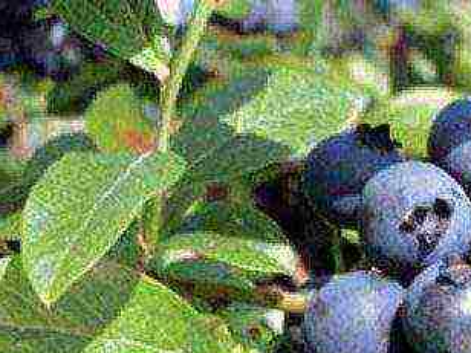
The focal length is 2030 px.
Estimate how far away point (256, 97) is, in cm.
27.5
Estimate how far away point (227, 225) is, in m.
0.266
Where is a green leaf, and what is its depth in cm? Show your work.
Pixel: (262, 121)
Edges: (179, 153), (352, 89)
Apparent size = √((352 - 179)² + (153 - 89)²) = 184 px
Actual size ≈ 2.5 cm
Depth = focal length · actual size / apparent size = 2030 · 2.5 / 184 = 27.6 cm
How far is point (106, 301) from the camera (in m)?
0.243
